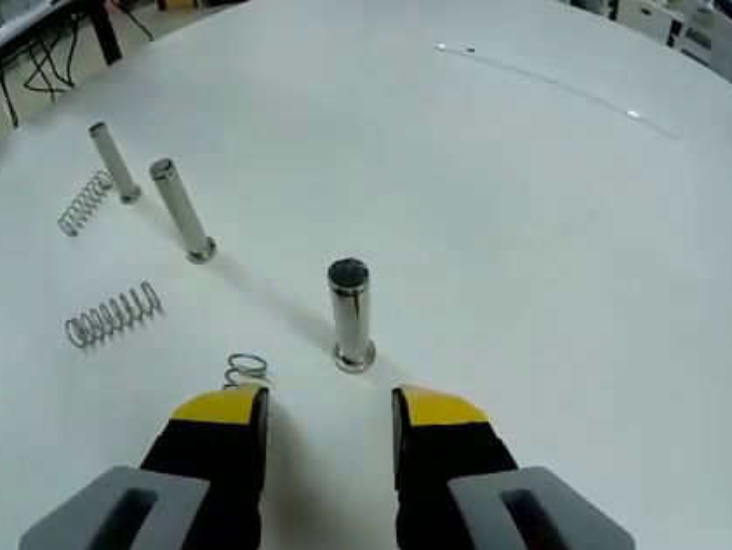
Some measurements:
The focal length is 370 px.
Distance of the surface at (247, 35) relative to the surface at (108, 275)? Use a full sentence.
The actual distance between the surface at (108, 275) and the surface at (247, 35) is close to 40.1 centimeters.
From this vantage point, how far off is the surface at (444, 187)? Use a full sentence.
Along the camera's viewing axis, the surface at (444, 187) is 20.9 centimeters out.
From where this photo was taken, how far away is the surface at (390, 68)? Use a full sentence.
The estimated depth of the surface at (390, 68) from the camera is 31.2 centimeters.
